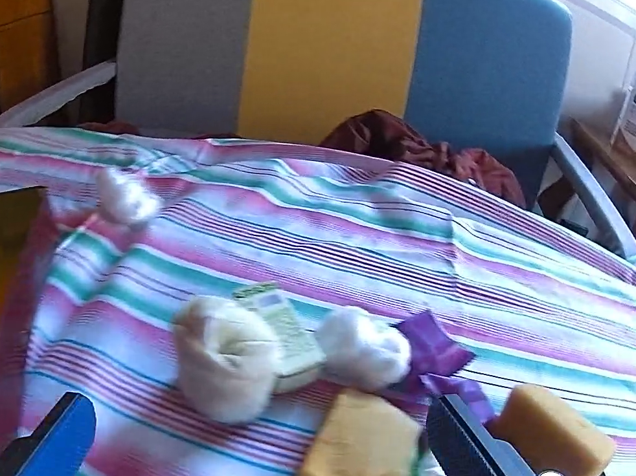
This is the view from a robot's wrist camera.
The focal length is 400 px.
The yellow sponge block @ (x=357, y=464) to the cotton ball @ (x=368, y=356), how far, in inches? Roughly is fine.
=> 3 inches
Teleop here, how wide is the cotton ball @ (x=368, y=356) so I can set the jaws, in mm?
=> 43 millimetres
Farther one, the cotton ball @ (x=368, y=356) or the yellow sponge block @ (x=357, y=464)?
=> the cotton ball
